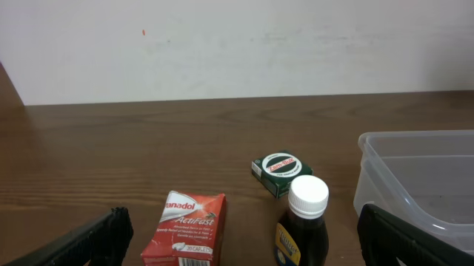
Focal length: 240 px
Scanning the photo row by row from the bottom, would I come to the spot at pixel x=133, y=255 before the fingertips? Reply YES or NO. YES
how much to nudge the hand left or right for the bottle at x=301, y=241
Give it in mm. 53 millimeters right
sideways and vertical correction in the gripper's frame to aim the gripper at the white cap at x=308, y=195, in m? 0.053 meters right, 0.050 meters down
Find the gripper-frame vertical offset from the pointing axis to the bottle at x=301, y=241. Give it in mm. 95 millimeters down
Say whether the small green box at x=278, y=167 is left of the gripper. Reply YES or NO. NO
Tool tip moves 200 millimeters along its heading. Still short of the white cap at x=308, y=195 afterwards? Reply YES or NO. NO
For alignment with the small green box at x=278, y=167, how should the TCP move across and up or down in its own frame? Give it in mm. 57 millimeters right, 122 millimeters down
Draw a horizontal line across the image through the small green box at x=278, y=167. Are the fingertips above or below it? Below
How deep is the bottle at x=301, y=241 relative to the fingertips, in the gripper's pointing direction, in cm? Approx. 6.8 centimeters
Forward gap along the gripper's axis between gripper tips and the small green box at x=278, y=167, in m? Approx. 0.217 meters
